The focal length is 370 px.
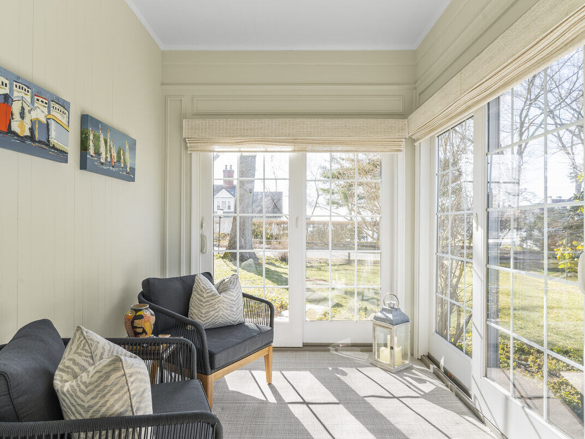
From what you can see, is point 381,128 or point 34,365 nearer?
point 34,365

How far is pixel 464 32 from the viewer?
245 cm

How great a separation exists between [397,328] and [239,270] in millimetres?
1500

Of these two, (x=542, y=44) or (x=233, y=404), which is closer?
(x=542, y=44)

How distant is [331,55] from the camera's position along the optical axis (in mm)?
3385

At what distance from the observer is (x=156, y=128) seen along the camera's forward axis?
3.30 m

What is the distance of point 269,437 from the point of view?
2067mm

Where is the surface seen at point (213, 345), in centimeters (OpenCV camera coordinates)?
(-49, 78, 228)

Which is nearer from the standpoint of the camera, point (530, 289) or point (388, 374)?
point (530, 289)

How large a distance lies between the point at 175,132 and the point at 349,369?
258cm

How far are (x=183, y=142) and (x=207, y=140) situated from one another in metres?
0.25

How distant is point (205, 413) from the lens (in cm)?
126

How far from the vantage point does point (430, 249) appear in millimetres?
3231

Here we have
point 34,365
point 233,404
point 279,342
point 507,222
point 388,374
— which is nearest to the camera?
point 34,365

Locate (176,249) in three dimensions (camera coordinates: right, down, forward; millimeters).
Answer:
(-1078, 277, 3425)

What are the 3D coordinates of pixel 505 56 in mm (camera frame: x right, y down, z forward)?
(1093, -837, 1918)

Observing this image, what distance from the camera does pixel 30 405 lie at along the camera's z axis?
1.09 m

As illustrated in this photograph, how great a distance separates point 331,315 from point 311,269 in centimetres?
48

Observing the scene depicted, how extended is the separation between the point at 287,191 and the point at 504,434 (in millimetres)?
2396

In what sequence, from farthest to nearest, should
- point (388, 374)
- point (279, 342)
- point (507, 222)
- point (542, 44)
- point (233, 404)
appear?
point (279, 342)
point (388, 374)
point (233, 404)
point (507, 222)
point (542, 44)

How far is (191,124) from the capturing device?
3335 millimetres

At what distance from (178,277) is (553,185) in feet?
7.89

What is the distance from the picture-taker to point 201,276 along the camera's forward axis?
277 centimetres
